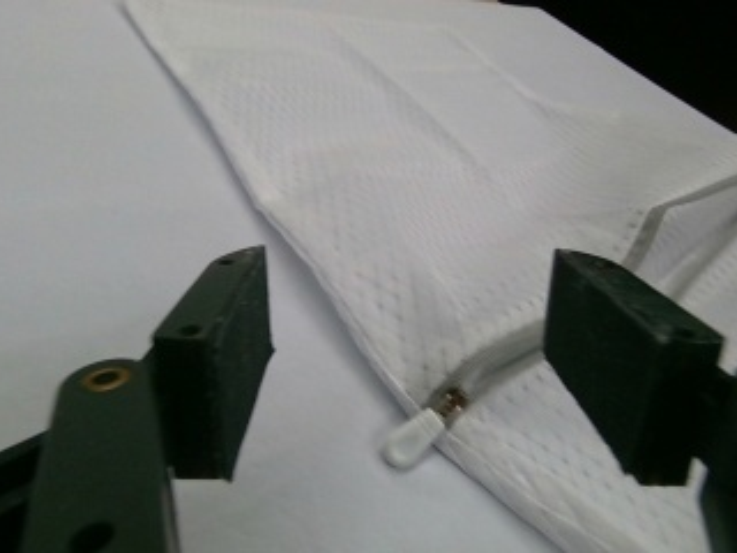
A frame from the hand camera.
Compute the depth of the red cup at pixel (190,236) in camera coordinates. I can't tell, because I don't see any red cup.
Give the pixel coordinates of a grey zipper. (494,351)
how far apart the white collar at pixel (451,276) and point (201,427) I'd need a view that shows the white collar, and this one doesn't.
